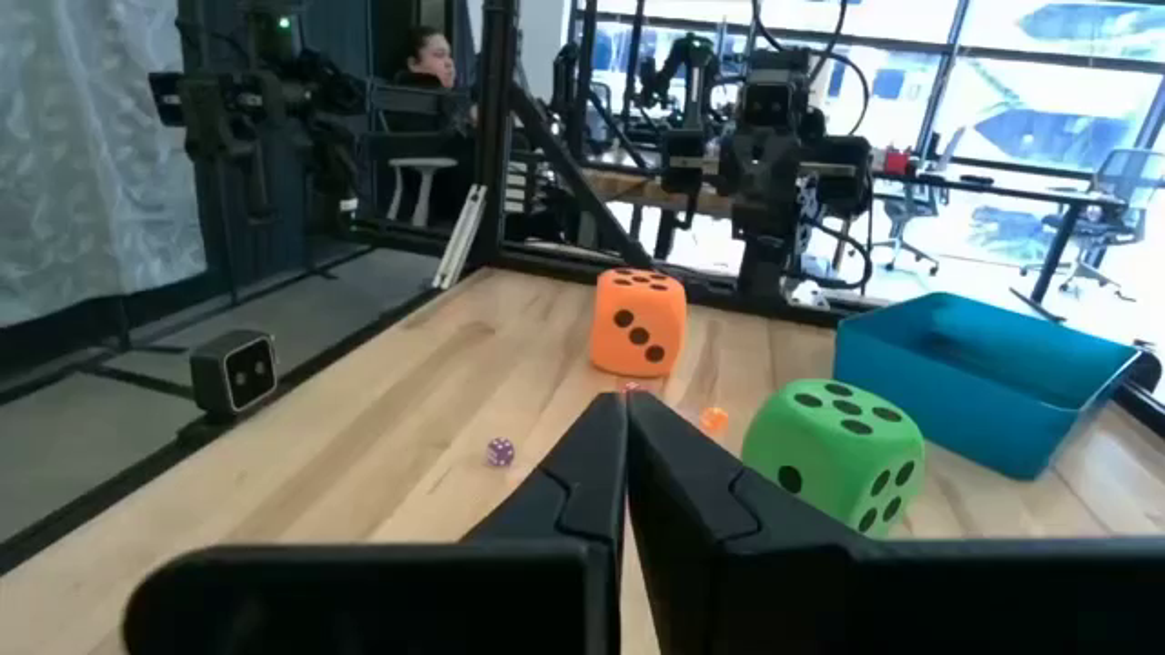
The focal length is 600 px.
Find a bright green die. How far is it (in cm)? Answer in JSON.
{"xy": [830, 439], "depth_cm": 32.4}
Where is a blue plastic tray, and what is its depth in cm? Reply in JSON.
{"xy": [1016, 364], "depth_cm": 63.3}
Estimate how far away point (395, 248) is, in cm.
84.2
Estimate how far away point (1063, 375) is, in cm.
60.3
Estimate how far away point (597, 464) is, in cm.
7.5
